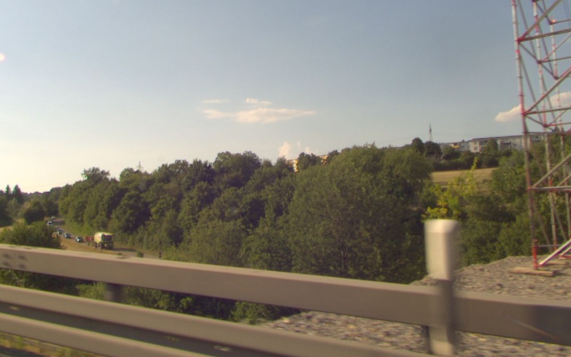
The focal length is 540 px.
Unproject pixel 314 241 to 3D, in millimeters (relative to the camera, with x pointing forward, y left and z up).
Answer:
(30860, -1524, -3371)

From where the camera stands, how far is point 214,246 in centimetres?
4549

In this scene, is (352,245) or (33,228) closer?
(352,245)

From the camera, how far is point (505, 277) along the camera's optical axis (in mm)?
15043

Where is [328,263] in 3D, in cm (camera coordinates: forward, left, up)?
(3774, -280, -556)

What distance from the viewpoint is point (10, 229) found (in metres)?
62.0

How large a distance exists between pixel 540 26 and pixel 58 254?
195 ft

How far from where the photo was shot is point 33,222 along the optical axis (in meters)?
65.7

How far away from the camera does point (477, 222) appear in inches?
3147

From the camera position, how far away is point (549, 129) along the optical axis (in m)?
18.4

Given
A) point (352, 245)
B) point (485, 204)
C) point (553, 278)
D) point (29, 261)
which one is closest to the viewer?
point (553, 278)

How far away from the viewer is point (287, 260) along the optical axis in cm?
3366

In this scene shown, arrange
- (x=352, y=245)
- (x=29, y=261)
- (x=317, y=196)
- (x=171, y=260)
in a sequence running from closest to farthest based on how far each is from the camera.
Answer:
1. (x=352, y=245)
2. (x=317, y=196)
3. (x=171, y=260)
4. (x=29, y=261)

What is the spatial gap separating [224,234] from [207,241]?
194 centimetres

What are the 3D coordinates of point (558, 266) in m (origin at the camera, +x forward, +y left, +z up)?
(17.72, -8.20, -2.55)

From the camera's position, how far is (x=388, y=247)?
3096 centimetres

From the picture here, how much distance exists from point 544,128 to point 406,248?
525 inches

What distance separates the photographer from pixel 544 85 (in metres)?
18.6

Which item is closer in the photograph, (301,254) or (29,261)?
(301,254)

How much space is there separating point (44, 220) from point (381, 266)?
4806 centimetres

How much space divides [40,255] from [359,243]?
1667 inches

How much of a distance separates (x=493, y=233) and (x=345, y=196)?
50779 millimetres

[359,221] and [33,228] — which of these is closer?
[359,221]
